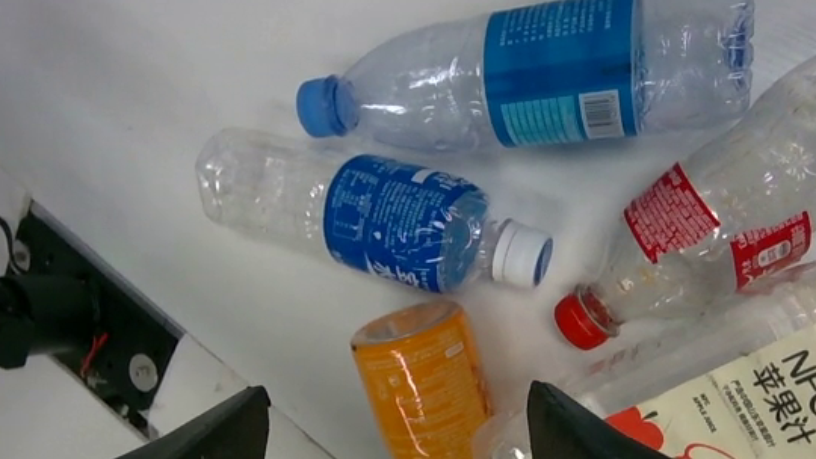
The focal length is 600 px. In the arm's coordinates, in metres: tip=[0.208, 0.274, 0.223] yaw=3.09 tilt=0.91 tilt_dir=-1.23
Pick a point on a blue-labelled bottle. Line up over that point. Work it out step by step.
Blue-labelled bottle: at (646, 59)
Spot straight below the gripper: (561, 341)
Error right in the image ≈ 0.044 m
Error up in the image ≈ 0.119 m
Image right, in the arm's axes = (cos(yaw), sin(yaw)) = (cos(3.09), sin(3.09)) = (-0.999, 0.052)
Image up, in the arm's axes = (-sin(yaw), cos(yaw)) = (-0.052, -0.999)
Move = error right · image right + error up · image up = 0.044 · (-0.999, 0.052) + 0.119 · (-0.052, -0.999) = (-0.050, -0.117) m
Target = tip + move = (0.208, 0.274) + (-0.050, -0.117) = (0.158, 0.157) m
Length of the move = √((-0.050)² + (-0.117)²) = 0.127 m
Already lined up (within 0.02 m)? 0.127 ≥ 0.02, so no
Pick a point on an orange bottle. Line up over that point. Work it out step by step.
Orange bottle: at (417, 358)
Spot straight below the gripper: (561, 341)
Error right in the image ≈ -0.059 m
Error up in the image ≈ -0.007 m
Image right, in the arm's axes = (cos(yaw), sin(yaw)) = (cos(3.09), sin(3.09)) = (-0.999, 0.052)
Image up, in the arm's axes = (-sin(yaw), cos(yaw)) = (-0.052, -0.999)
Move = error right · image right + error up · image up = -0.059 · (-0.999, 0.052) + (-0.007) · (-0.052, -0.999) = (0.059, 0.004) m
Target = tip + move = (0.208, 0.274) + (0.059, 0.004) = (0.267, 0.278) m
Length of the move = √(0.059² + 0.004²) = 0.059 m
Already lined up (within 0.02 m)? 0.059 ≥ 0.02, so no
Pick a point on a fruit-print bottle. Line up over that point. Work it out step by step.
Fruit-print bottle: at (769, 393)
Spot straight below the gripper: (561, 341)
Error right in the image ≈ 0.089 m
Error up in the image ≈ -0.012 m
Image right, in the arm's axes = (cos(yaw), sin(yaw)) = (cos(3.09), sin(3.09)) = (-0.999, 0.052)
Image up, in the arm's axes = (-sin(yaw), cos(yaw)) = (-0.052, -0.999)
Move = error right · image right + error up · image up = 0.089 · (-0.999, 0.052) + (-0.012) · (-0.052, -0.999) = (-0.088, 0.017) m
Target = tip + move = (0.208, 0.274) + (-0.088, 0.017) = (0.120, 0.291) m
Length of the move = √((-0.088)² + 0.017²) = 0.090 m
Already lined up (within 0.02 m)? 0.090 ≥ 0.02, so no
